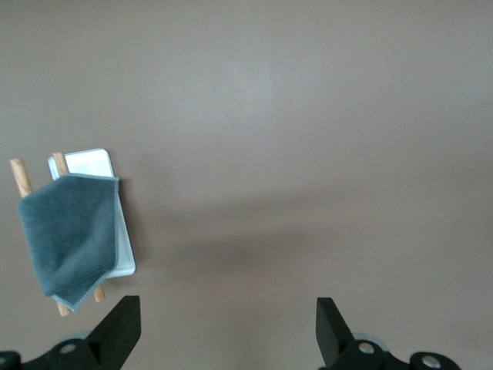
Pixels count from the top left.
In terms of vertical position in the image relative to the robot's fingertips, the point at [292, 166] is further up.
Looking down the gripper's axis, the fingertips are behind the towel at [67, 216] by 27.6 cm.
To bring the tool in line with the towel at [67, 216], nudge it left.
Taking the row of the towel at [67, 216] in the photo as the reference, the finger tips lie below it.
